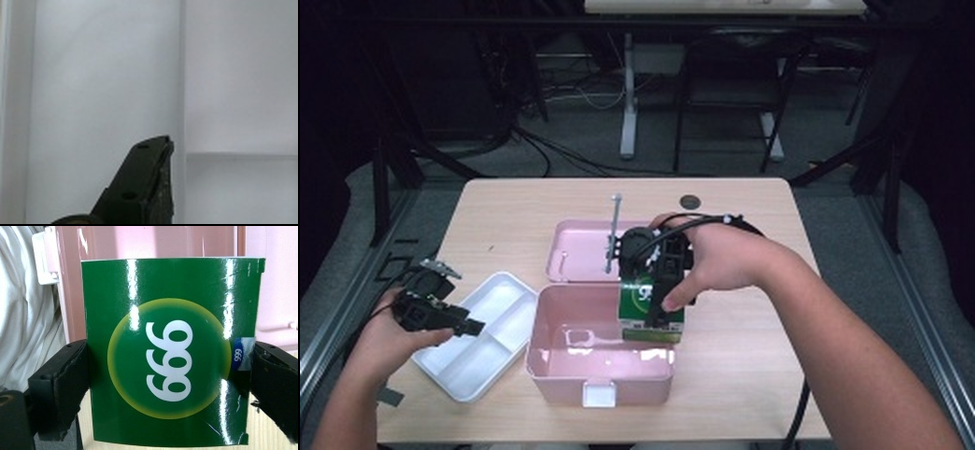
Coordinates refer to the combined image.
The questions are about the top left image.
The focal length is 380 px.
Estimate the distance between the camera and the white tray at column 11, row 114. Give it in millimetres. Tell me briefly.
178 millimetres.
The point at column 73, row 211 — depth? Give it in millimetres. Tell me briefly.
184 millimetres, roughly.
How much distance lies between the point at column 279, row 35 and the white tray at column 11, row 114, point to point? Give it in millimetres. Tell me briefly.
Roughly 139 millimetres.
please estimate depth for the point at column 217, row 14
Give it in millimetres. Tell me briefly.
Roughly 202 millimetres from the viewpoint.
